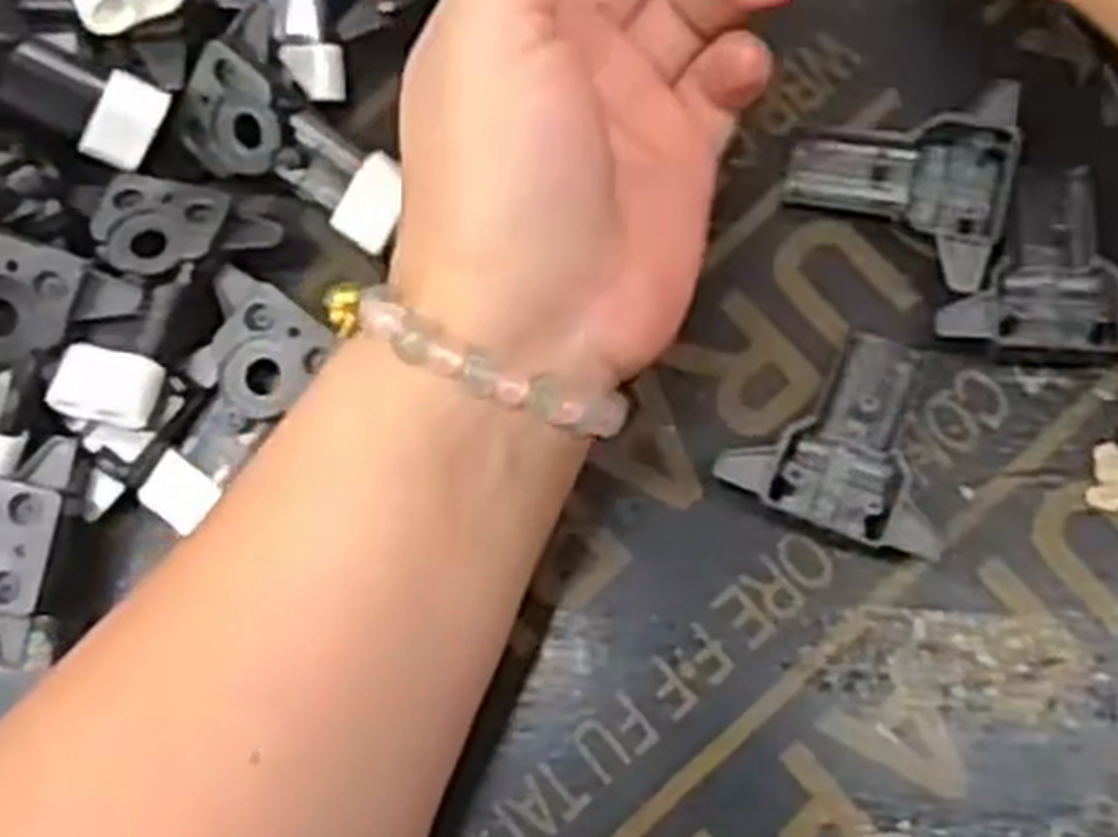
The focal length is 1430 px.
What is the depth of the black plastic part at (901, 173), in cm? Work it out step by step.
Endpoints: (783, 185), (1012, 185)
True span ≈ 6.2 cm
Apparent span = 1012 − 783 = 229 px
Distance from the camera = focal length × true span ÷ apparent span = 1430 × 6.2 ÷ 229 = 38.7 cm
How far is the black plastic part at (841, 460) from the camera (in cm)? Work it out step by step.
Endpoints: (712, 468), (909, 468)
True span ≈ 5.1 cm
Apparent span = 909 − 712 = 197 px
Distance from the camera = focal length × true span ÷ apparent span = 1430 × 5.1 ÷ 197 = 37.0 cm
